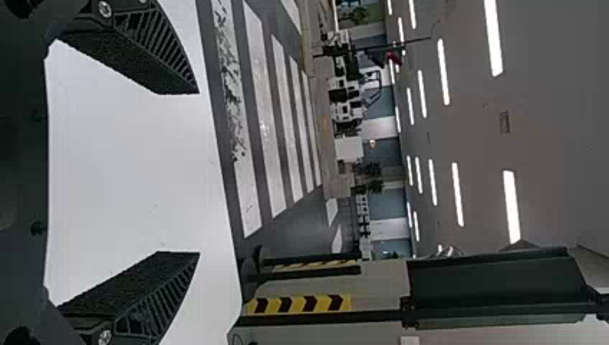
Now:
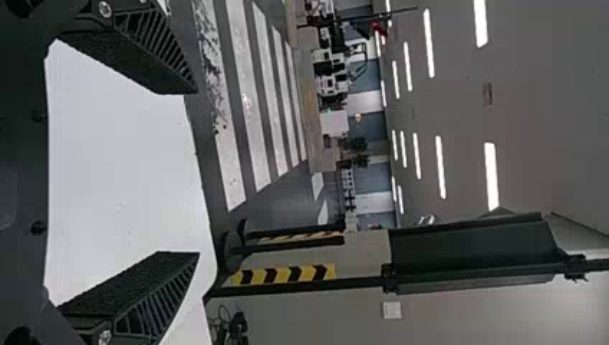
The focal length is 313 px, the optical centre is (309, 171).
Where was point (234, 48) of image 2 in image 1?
[254, 78]
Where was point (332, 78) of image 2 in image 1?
[347, 104]
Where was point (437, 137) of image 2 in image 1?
[453, 164]
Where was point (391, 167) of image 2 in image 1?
[406, 193]
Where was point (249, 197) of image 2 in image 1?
[265, 223]
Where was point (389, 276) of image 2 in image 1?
[409, 310]
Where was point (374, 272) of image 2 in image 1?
[392, 305]
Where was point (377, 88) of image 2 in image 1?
[391, 114]
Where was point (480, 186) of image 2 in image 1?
[499, 215]
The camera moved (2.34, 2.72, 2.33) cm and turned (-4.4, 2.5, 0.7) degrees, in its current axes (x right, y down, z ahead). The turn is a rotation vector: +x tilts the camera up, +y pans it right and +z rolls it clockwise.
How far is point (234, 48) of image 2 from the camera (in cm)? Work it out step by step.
In image 1: (254, 78)
Lens distortion: small
Without the rotation = (254, 78) rotated by (4.4, -2.5, -0.7) degrees = (237, 51)
Disparity in x = 237 − 234 = 3 px, too small to triangulate
Depth ≈ 306.2 cm
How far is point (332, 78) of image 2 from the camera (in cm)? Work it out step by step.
In image 1: (347, 104)
Lens distortion: small
Without the rotation = (347, 104) rotated by (4.4, -2.5, -0.7) degrees = (333, 78)
Disparity in x = 333 − 332 = 1 px, too small to triangulate
Depth ≈ 899.3 cm
